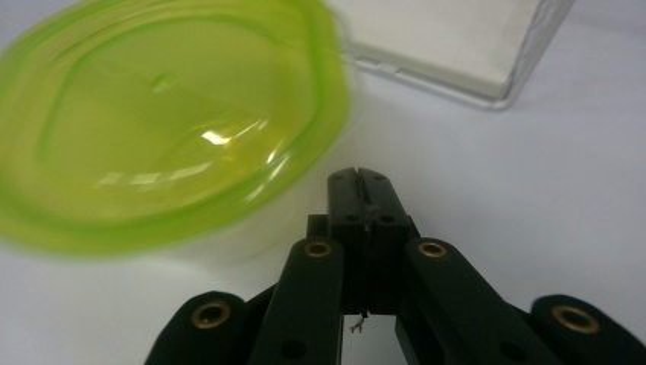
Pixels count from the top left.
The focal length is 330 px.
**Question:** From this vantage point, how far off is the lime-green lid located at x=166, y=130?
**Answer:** I'd estimate 16.1 cm.

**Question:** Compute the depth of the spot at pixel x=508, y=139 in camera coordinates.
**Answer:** Its depth is about 14.7 cm.

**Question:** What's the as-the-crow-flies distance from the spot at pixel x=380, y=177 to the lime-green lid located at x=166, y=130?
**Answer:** Estimated: 11.4 cm.

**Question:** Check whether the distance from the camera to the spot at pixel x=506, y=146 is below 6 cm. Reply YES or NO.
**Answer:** NO

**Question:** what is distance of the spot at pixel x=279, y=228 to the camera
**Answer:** About 11.9 cm from the camera.

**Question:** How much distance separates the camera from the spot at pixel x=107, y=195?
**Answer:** Depth: 13.8 cm.

